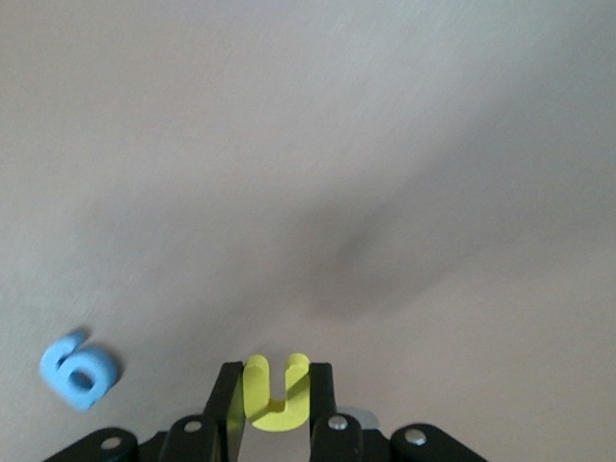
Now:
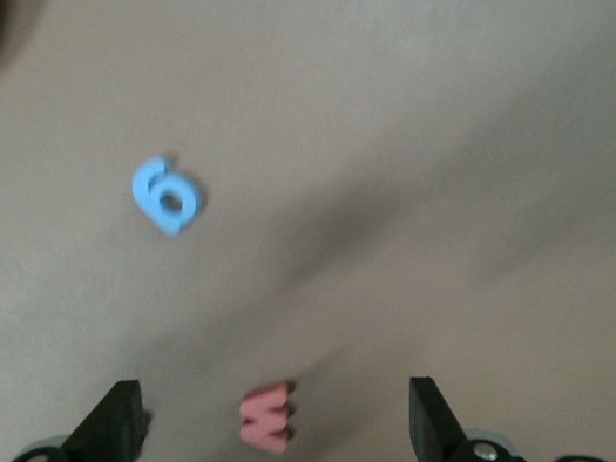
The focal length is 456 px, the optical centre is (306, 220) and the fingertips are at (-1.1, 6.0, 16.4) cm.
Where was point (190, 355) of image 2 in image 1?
out of view
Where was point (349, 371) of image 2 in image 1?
out of view
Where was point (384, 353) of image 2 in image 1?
out of view
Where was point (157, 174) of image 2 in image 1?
[66, 352]
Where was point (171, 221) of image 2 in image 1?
[82, 396]
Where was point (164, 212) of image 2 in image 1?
[74, 389]
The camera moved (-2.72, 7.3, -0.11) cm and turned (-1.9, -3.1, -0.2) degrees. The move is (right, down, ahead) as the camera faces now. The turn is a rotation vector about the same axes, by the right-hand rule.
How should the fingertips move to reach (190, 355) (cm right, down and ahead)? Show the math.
In image 1: out of view, so can't triangulate
Depth ≈ 23.3 cm
Right of the camera = (x - centre x) × depth / focal length = (190 - 306) × 23.3 / 456 = -5.9 cm
Down from the camera = (y - centre y) × depth / focal length = (355 - 220) × 23.3 / 456 = 6.9 cm
Offset = (right, down, depth) - fingertips = (-5.9, 6.9, 23.3) - (-1.1, 6.0, 16.4) = (-4.8, 0.9, 6.9) cm
Between the fingers? no
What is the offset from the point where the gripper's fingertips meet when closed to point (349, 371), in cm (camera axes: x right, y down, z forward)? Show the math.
In image 1: out of view, so can't triangulate
Depth ≈ 23.0 cm
Right of the camera = (x - centre x) × depth / focal length = (349 - 306) × 23.0 / 456 = 2.2 cm
Down from the camera = (y - centre y) × depth / focal length = (371 - 220) × 23.0 / 456 = 7.6 cm
Offset = (right, down, depth) - fingertips = (2.2, 7.6, 23.0) - (-1.1, 6.0, 16.4) = (3.3, 1.6, 6.6) cm
Between the fingers? no
